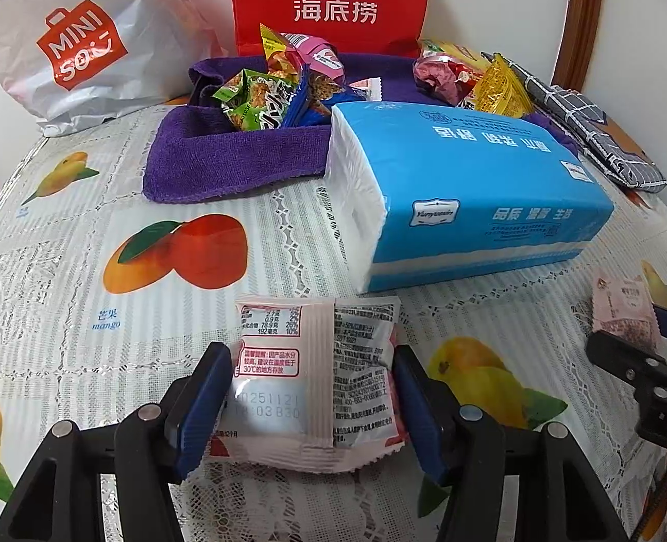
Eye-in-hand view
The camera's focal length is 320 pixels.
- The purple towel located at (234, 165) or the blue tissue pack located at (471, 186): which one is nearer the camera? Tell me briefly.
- The blue tissue pack is closer to the camera.
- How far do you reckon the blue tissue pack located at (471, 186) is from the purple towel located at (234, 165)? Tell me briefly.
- Around 12.2 centimeters.
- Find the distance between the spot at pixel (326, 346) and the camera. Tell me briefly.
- 10.2 centimeters from the camera.
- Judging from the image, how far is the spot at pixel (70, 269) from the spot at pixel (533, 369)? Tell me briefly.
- That's roughly 25.2 centimeters.
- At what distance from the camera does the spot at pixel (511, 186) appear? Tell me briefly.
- The camera is 11.3 centimeters from the spot at pixel (511, 186).
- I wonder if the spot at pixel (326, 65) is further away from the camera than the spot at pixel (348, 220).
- Yes.
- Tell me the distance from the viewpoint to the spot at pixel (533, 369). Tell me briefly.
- Roughly 12.3 centimeters from the viewpoint.
